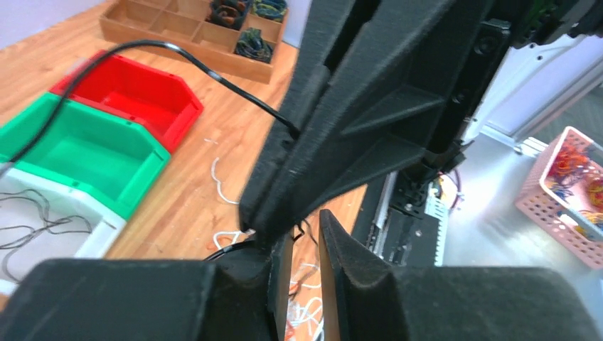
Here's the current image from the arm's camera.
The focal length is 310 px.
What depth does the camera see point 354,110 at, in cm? Approx. 8.1 cm.
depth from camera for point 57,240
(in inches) Approx. 15.6 in.
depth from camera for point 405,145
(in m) Approx. 0.119 m.
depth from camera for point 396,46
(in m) Approx. 0.075 m.
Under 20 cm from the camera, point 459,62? Yes.
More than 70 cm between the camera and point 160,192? No.
